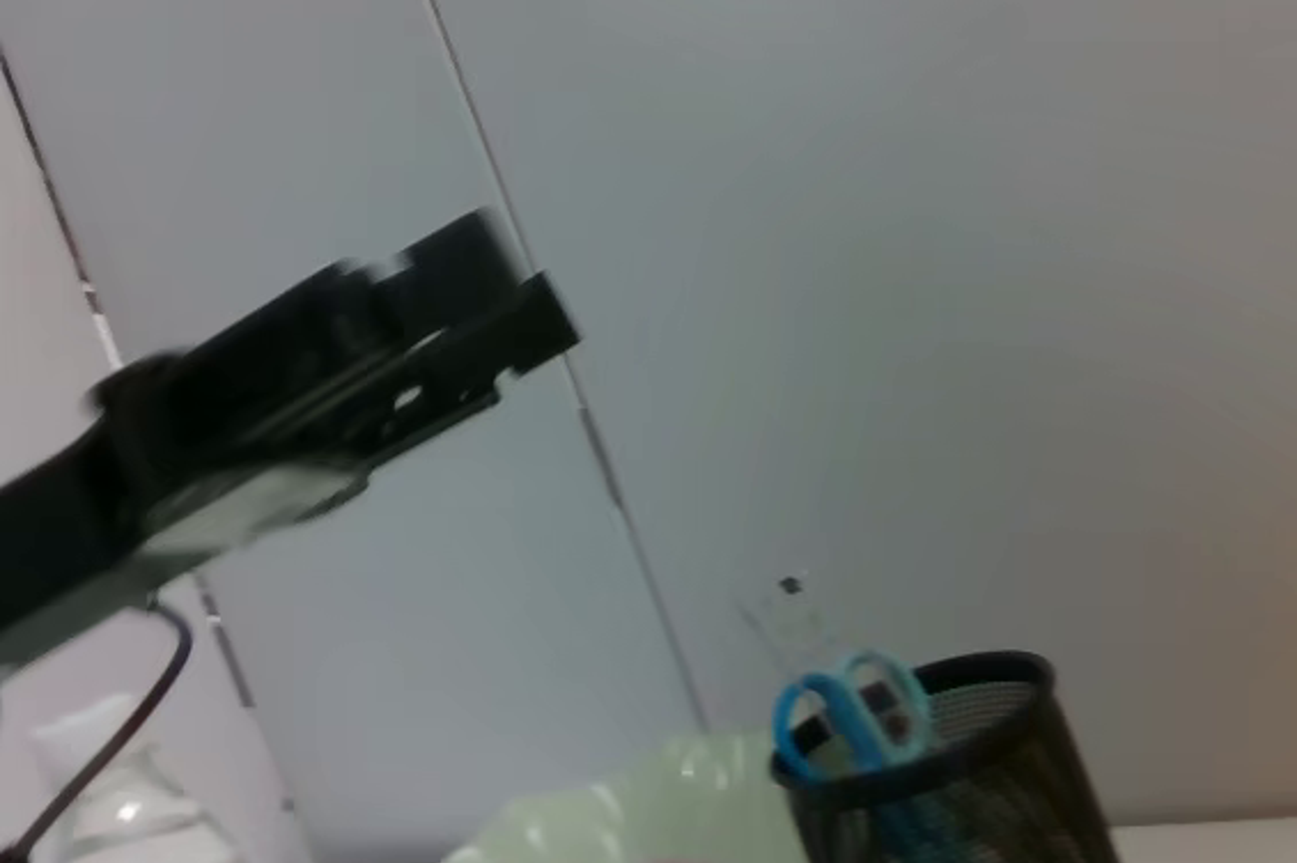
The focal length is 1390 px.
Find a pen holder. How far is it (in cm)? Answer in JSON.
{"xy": [992, 813], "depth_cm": 34.5}
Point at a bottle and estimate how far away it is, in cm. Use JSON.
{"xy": [141, 841], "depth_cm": 42.8}
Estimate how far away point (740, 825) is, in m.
0.58
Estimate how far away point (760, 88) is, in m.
0.53
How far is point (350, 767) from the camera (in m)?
0.85
